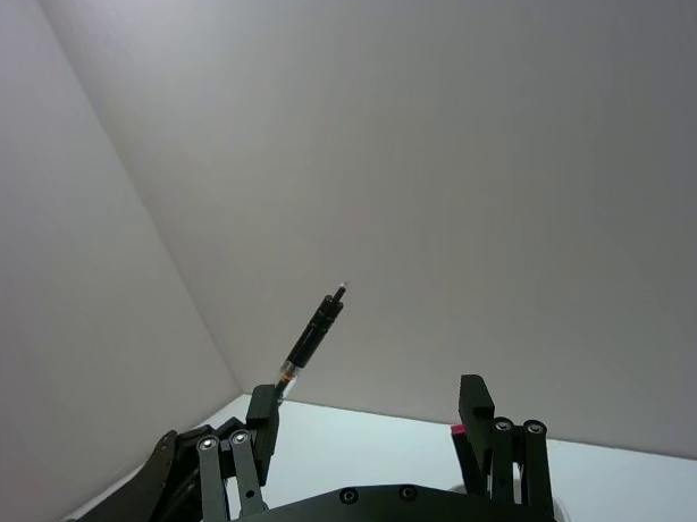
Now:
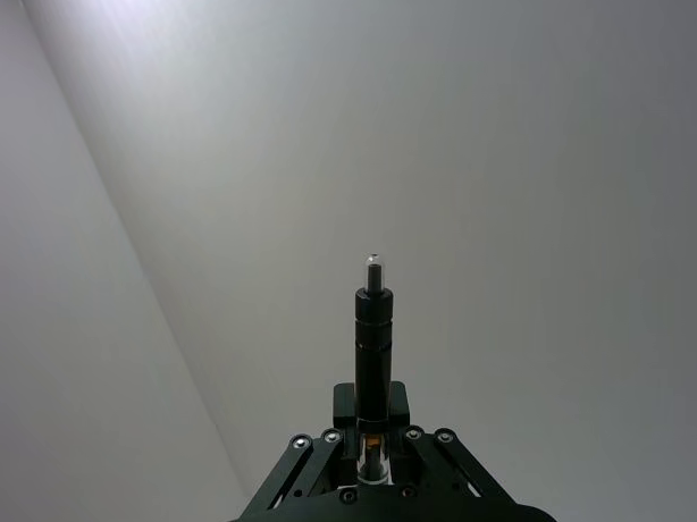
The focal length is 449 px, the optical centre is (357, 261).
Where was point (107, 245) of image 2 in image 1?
[85, 139]
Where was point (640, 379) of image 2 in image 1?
[554, 245]
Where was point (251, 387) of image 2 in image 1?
[231, 275]
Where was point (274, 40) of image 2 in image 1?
out of view
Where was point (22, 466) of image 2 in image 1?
[23, 341]
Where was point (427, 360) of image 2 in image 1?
[384, 239]
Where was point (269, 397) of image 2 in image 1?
[247, 284]
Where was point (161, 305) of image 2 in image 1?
[143, 201]
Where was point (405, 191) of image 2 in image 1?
[366, 76]
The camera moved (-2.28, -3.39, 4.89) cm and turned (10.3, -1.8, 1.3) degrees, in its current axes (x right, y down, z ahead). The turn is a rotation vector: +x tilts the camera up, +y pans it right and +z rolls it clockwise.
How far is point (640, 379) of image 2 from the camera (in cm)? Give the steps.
Same point in image 1: (554, 245)
Lens distortion: small
With the camera's turn undone = (554, 245) rotated by (-10.3, 1.8, -1.3) degrees = (573, 322)
Shift in x = 573 − 640 = -67 px
Pixels from centre = 573 − 357 = 216 px
Depth = (focal length × move right − pixels from centre × move ahead) ÷ shift = (449 × (-2.28) − 216 × 4.89) ÷ (-67) = (-1023.72 − 1056.24) ÷ (-67) = -2079.96 ÷ (-67) = 31.0 cm
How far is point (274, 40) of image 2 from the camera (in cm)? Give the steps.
Same point in image 1: out of view, so can't triangulate
Depth ≈ 42.8 cm
